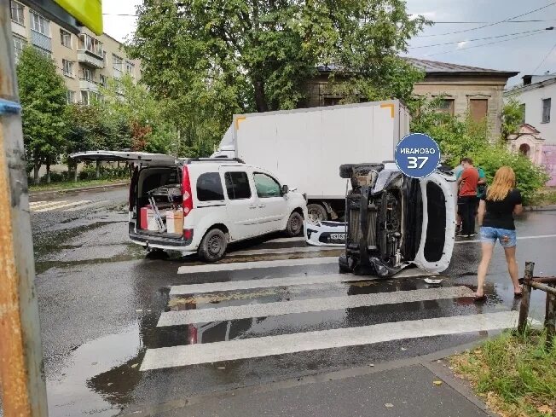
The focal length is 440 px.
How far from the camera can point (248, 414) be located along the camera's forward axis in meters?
3.35

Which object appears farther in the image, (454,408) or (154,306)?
(154,306)

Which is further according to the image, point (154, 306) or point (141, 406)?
point (154, 306)

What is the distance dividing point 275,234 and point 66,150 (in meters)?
26.2

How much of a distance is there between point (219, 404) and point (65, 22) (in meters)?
2.89

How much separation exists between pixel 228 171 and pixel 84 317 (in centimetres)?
404

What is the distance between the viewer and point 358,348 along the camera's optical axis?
4.60 metres

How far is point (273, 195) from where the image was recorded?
10062mm

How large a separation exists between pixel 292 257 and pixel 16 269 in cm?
727

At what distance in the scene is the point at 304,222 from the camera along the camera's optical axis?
406 inches

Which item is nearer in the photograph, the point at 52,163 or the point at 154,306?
the point at 154,306

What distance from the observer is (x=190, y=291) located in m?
6.72

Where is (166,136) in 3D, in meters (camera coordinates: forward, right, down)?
(46.25, -11.68, -7.52)

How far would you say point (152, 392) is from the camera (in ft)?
12.4

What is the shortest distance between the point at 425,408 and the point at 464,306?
282cm

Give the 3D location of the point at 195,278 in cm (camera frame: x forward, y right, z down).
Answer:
(745, -139, 118)

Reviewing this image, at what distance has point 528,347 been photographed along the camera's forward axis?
158 inches

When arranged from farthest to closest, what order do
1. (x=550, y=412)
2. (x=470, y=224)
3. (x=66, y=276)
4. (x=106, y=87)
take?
(x=106, y=87), (x=470, y=224), (x=66, y=276), (x=550, y=412)

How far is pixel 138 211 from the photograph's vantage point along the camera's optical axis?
8.96m

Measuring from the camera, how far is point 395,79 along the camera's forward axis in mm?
20203

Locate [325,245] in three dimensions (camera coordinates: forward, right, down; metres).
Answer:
(9.81, 1.05, 0.82)

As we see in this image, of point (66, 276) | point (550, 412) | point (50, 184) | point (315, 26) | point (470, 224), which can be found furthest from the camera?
point (50, 184)

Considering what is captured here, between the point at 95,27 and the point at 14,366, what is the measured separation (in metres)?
1.48
